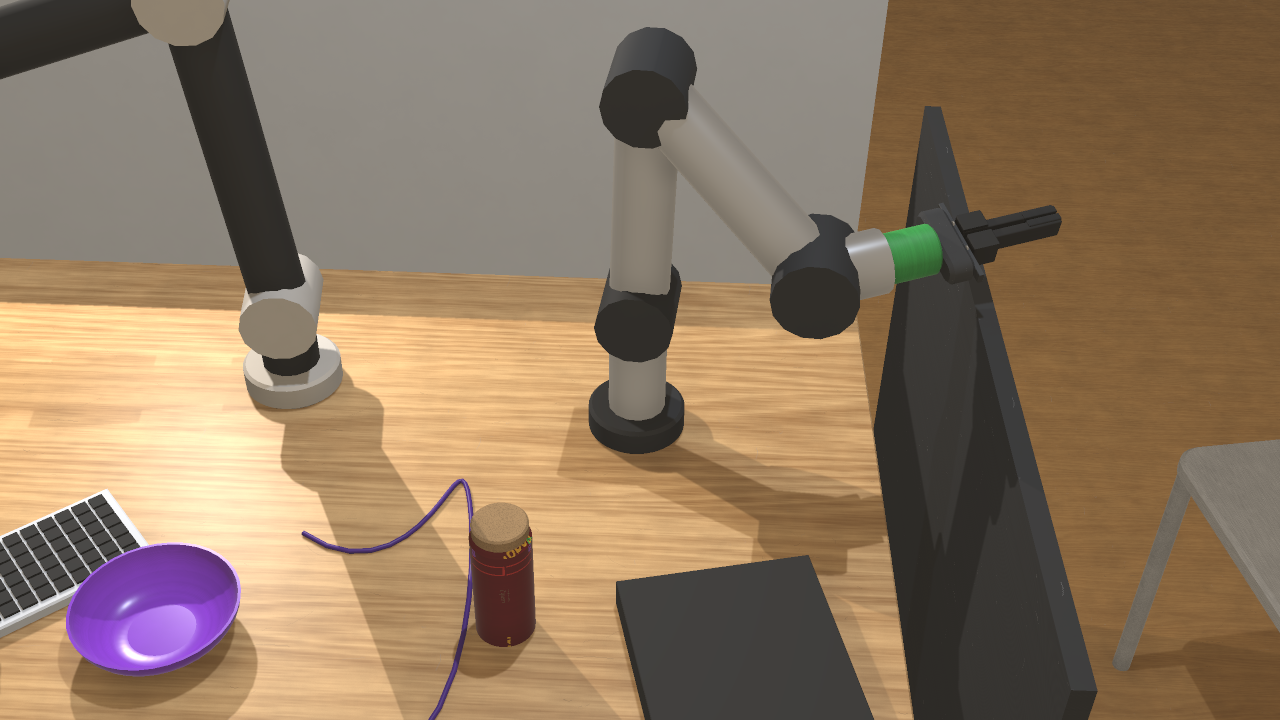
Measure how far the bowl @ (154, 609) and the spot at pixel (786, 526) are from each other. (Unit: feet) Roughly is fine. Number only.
2
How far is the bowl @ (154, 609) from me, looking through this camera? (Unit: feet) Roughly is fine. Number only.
5
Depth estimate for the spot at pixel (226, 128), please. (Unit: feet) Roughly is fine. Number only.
5
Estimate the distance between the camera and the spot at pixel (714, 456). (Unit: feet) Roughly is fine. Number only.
6
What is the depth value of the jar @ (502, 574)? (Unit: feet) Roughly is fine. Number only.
5
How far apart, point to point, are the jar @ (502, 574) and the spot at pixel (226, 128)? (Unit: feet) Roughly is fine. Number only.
2
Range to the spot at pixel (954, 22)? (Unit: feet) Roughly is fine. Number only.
14
